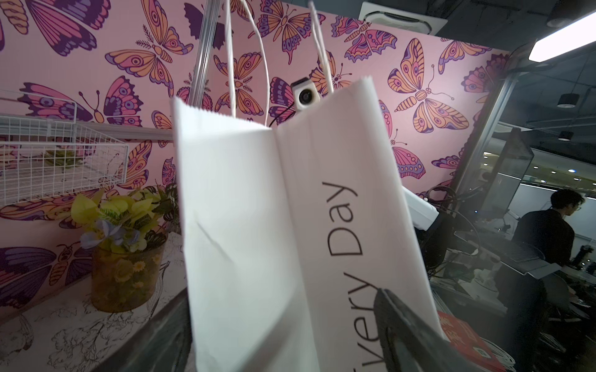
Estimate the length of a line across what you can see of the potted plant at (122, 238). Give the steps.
Real size ≈ 27.9 cm
Edges: (120, 195), (126, 310)
Apparent size = √((126 − 120)² + (310 − 195)²) = 115 px
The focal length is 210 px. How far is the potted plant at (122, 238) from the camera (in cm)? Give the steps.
Distance = focal length × real size / apparent size = 210 × 27.9 / 115 = 50.9 cm
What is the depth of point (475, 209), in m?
0.550
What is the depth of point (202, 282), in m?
0.087
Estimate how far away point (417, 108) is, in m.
0.696
